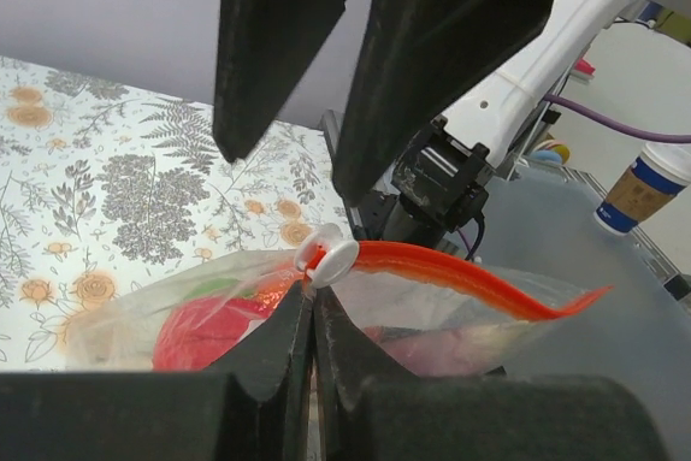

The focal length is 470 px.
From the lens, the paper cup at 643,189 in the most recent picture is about 0.71 meters away.
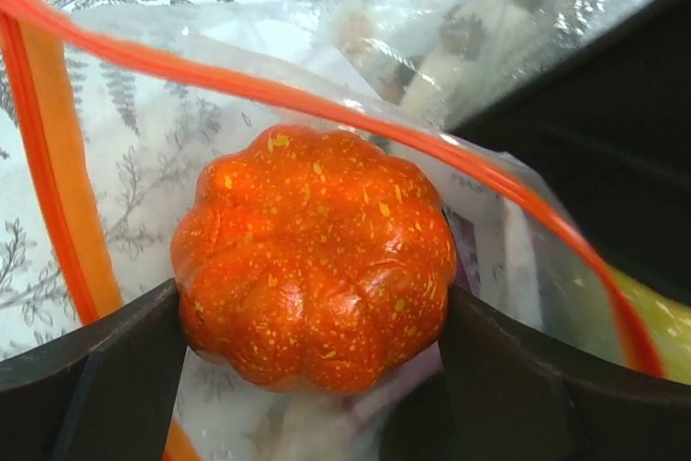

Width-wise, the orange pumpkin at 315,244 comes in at 0.07 meters.
